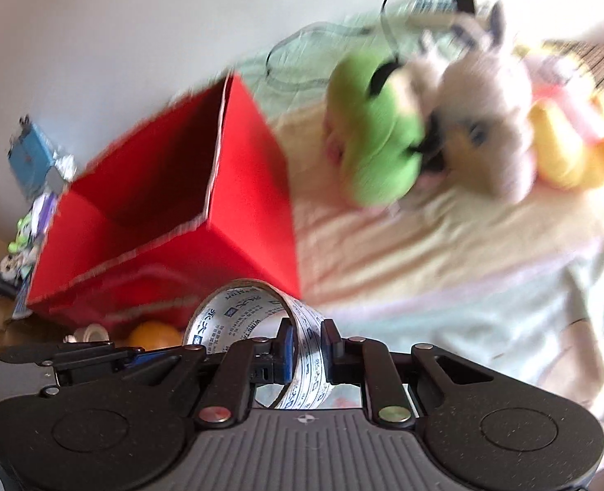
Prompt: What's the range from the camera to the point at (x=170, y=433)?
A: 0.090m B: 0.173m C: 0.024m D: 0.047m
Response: D

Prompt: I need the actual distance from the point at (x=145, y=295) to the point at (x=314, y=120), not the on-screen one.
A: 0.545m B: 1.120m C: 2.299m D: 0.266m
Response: D

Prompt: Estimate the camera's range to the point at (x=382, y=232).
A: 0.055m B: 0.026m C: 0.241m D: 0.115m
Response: C

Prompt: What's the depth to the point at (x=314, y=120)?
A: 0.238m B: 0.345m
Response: B

